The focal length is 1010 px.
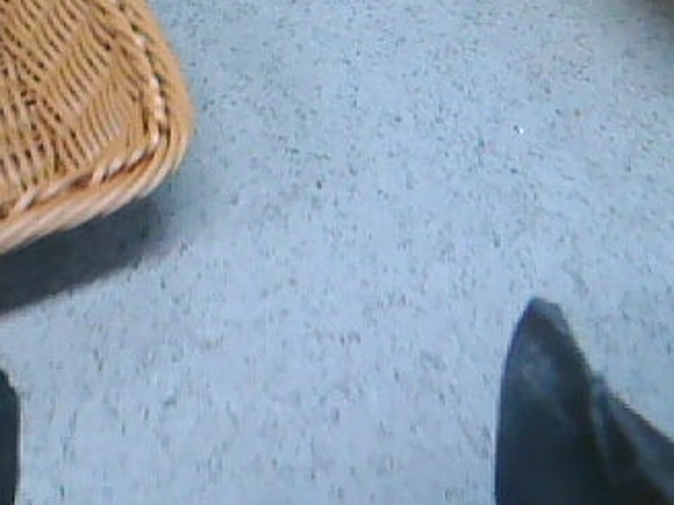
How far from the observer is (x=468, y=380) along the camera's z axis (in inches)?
13.38

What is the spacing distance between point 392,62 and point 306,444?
16.8 cm

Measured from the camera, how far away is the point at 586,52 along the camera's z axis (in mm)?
425

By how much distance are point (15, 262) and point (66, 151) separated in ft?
0.141

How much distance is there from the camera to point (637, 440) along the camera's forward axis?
0.090 metres

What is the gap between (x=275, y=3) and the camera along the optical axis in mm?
423

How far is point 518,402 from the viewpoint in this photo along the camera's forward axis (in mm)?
109

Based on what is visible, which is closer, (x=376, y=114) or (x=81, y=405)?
(x=81, y=405)

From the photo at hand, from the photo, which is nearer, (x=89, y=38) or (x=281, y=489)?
(x=281, y=489)

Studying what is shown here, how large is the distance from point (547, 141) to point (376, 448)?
146mm

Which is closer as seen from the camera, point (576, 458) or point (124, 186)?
point (576, 458)

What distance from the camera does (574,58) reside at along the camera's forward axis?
42.3cm

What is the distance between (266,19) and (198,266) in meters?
0.124

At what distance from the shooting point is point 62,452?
311 mm

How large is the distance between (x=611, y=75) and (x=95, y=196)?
23.3 centimetres

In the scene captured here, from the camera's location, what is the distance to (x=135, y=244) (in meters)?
0.352

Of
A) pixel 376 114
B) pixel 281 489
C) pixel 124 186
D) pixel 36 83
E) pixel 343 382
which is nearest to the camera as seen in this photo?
pixel 124 186

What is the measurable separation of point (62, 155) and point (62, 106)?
0.058 ft

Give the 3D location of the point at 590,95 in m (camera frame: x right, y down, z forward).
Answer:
(0.102, -0.063, 0.412)

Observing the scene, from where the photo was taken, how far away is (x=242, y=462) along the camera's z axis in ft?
1.036

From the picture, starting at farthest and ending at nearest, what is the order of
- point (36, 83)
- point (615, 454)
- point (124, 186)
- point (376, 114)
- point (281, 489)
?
point (376, 114)
point (36, 83)
point (281, 489)
point (124, 186)
point (615, 454)

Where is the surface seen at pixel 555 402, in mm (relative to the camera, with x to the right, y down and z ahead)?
(21, 15, 101)

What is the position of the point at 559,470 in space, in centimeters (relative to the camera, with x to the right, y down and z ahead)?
(2.1, 2.1, 9.9)
